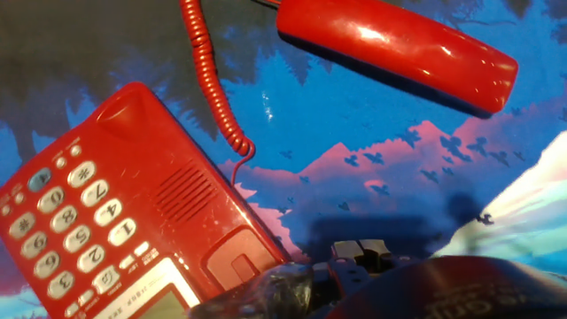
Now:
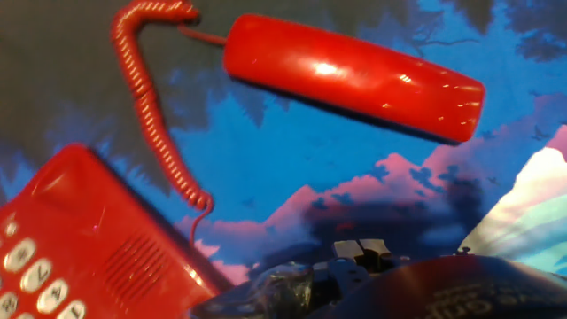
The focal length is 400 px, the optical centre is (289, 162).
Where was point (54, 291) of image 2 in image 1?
[109, 208]
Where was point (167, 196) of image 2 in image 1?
[214, 140]
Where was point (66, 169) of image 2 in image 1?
[129, 104]
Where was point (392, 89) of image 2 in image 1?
[432, 58]
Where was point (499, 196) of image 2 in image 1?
[523, 169]
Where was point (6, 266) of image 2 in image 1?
[69, 182]
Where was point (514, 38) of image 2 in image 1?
[550, 24]
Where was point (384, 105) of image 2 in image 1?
[423, 71]
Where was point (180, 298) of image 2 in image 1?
[222, 225]
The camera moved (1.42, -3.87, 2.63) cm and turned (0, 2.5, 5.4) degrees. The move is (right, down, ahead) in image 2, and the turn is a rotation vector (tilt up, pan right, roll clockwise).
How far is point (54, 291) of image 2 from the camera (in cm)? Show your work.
Match in image 1: (109, 208)
Lens distortion: small
Corrected for the turn = (109, 208) rotated by (0, -2.5, -5.4) degrees = (93, 227)
Disparity in y = 227 - 291 = -64 px
Pixels from centre = 227 - 162 = 65 px
Depth = (focal length * move down - pixels from centre * move ahead) / disparity = (400 * (-3.87) - 65 * 2.63) / (-64) = (-1548 - 170.95) / (-64) = -1718.95 / (-64) = 26.9 cm
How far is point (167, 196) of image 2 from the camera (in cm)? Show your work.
Match in image 1: (214, 140)
Lens distortion: small
Corrected for the turn = (214, 140) rotated by (0, -2.5, -5.4) degrees = (194, 148)
Disparity in y = 148 - 196 = -48 px
Pixels from centre = 148 - 162 = -14 px
Depth = (focal length * move down - pixels from centre * move ahead) / disparity = (400 * (-3.87) - (-14) * 2.63) / (-48) = (-1548 - (-36.82)) / (-48) = -1511.18 / (-48) = 31.5 cm
